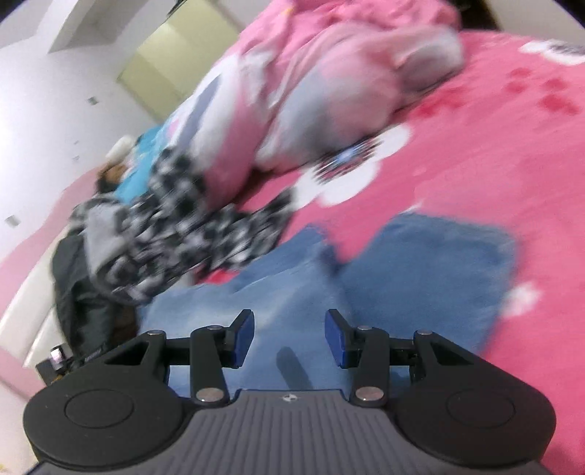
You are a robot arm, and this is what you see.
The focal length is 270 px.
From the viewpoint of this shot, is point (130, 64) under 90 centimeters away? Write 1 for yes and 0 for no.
0

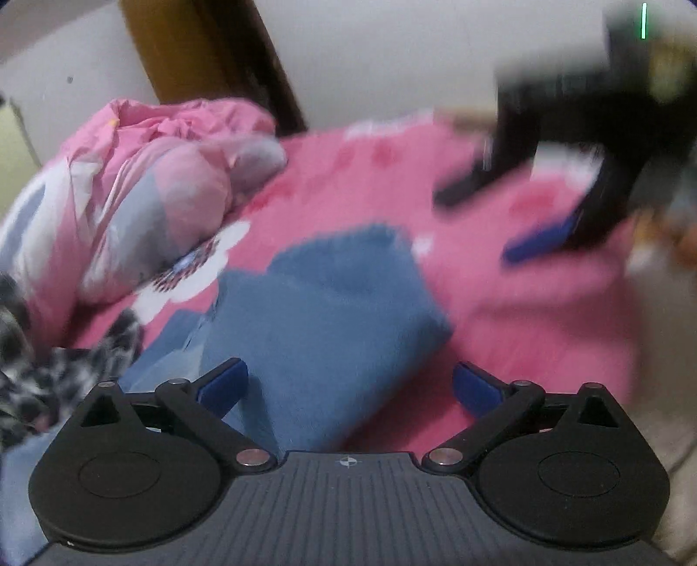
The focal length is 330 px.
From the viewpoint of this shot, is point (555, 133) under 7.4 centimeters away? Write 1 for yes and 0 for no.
0

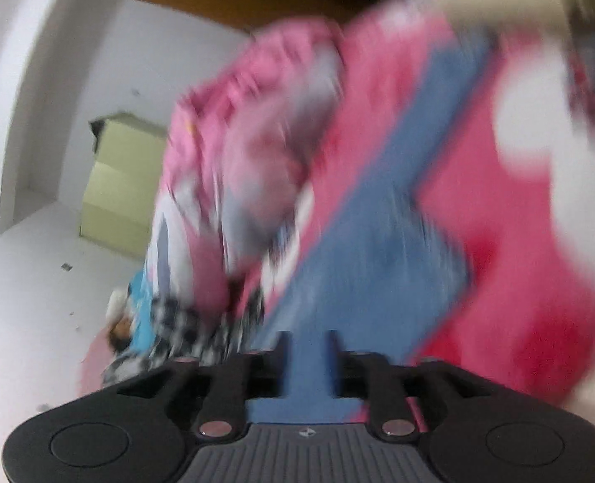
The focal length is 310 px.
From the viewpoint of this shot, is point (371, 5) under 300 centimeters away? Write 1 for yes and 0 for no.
1

